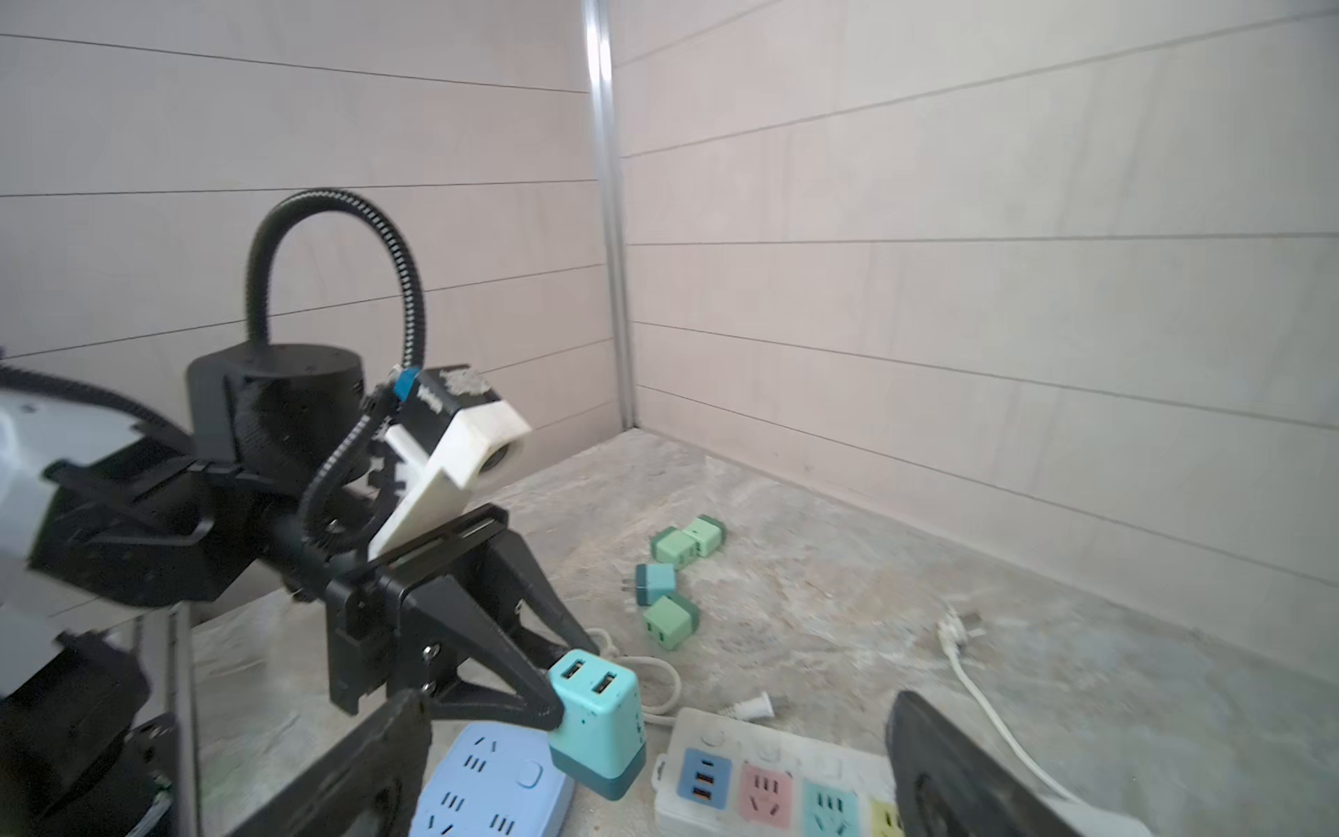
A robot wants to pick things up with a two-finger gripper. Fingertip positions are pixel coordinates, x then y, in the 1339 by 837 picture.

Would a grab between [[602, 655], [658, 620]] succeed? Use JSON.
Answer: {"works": false, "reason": "finger_hits_object"}

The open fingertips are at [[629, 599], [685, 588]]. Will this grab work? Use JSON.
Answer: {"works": true}

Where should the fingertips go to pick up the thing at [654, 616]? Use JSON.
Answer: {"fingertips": [[634, 631], [706, 614]]}

